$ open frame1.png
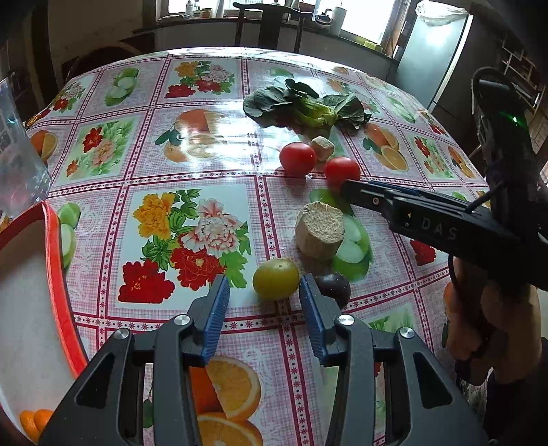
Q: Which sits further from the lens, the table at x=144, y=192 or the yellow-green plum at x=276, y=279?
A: The table
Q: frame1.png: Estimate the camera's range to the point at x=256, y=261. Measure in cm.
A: 14.2 centimeters
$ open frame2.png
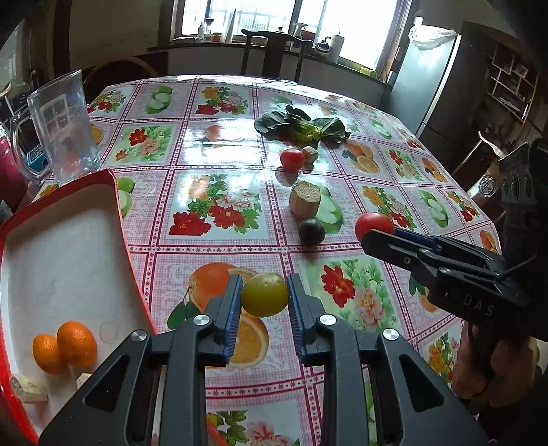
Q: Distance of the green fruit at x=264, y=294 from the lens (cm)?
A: 10.7 centimeters
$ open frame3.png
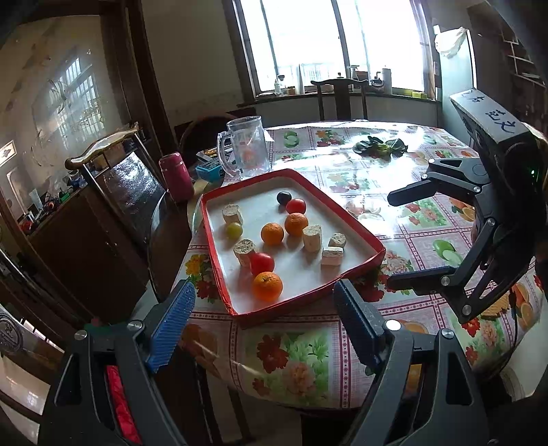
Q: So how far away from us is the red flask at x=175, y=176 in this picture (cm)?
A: 52.3 centimeters
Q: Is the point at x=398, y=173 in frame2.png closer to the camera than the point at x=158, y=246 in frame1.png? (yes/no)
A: No
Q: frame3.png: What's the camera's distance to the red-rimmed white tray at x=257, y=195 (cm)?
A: 44.0 centimeters
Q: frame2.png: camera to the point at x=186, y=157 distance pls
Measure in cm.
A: 26.4 centimeters
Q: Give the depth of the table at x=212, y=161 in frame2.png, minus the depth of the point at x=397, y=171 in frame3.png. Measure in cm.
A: -17.1 centimeters
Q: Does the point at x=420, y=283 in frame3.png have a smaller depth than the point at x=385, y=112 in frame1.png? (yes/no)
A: Yes
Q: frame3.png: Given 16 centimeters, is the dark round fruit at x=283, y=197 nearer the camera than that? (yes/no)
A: No
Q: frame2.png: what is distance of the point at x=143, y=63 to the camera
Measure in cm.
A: 97.6 centimeters
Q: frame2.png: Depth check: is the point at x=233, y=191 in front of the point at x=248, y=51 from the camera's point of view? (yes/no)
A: Yes
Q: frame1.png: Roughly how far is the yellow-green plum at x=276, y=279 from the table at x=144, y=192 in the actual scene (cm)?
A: 13.0 centimeters
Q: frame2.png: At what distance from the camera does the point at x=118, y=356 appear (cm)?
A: 5.1 centimeters
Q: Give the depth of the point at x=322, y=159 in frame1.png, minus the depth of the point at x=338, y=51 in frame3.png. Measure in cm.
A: -110.4 centimeters
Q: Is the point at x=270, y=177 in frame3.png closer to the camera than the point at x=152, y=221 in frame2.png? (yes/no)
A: No
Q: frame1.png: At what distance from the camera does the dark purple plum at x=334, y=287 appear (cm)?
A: 11.7 centimeters
